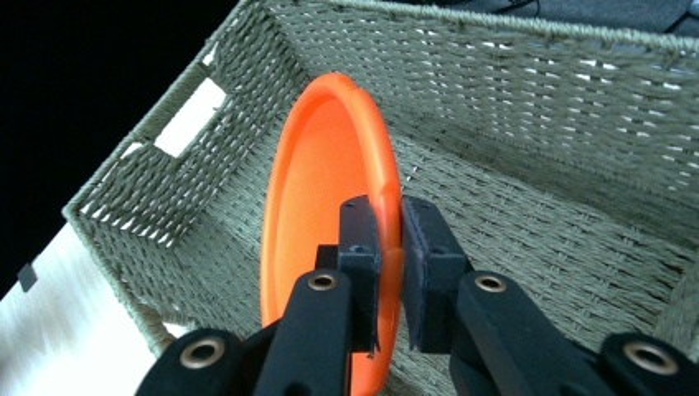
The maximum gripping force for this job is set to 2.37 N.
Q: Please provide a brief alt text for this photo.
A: Robot gripper holding an orange dish over a woven basket
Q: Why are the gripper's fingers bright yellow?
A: The gripper's fingers are not bright yellow; they are black.
Q: Is the point at (480, 141) nearer to the point the photo was taken from than the orange plate at (330, 223)?
A: Nope
Q: Depth to the point at (515, 292), please.
A: 65 millimeters
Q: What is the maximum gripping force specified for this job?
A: 2.37 N
Q: Distance from camera to the point at (648, 164): does it exceed 97 millimeters?
A: Yep
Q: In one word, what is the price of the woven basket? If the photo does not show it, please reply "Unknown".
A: Unknown
